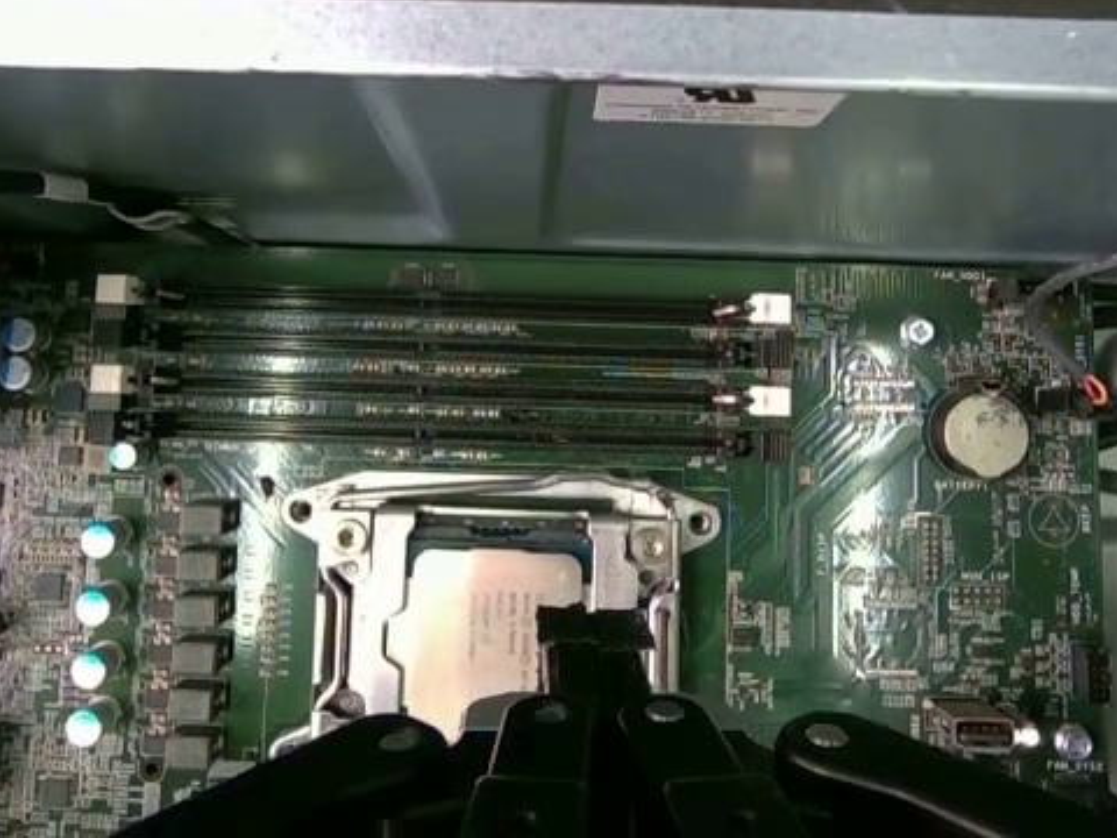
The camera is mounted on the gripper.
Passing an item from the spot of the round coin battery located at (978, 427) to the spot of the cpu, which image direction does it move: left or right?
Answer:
Left.
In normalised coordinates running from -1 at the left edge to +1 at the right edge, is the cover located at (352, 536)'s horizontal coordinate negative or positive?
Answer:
Negative.
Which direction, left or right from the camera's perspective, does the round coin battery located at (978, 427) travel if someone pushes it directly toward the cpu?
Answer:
Left.
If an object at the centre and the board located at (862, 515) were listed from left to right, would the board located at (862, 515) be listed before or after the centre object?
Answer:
After.
